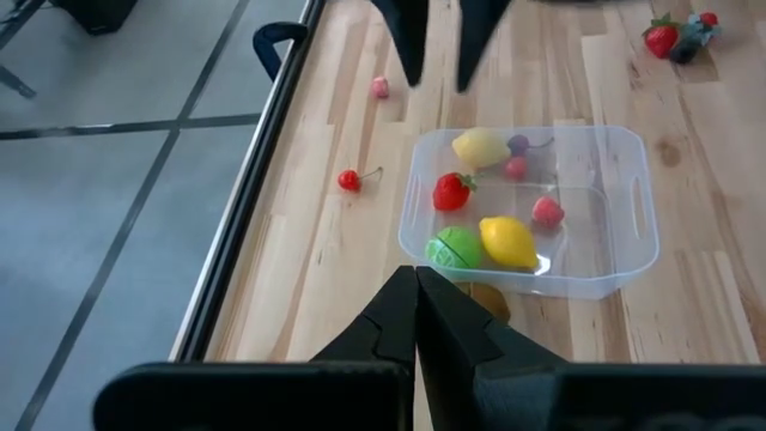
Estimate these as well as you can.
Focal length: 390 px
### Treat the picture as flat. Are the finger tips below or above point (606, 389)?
Above

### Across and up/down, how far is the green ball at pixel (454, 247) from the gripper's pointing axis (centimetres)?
5.3 centimetres to the right, 9.4 centimetres down

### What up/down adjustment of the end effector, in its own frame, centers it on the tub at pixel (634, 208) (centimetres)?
6.2 centimetres down

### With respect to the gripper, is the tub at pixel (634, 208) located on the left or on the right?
Right

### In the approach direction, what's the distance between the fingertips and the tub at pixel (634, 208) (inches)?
10.1 inches

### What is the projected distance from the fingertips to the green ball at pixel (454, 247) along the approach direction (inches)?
9.4 inches

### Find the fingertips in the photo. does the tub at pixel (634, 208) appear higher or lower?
Higher

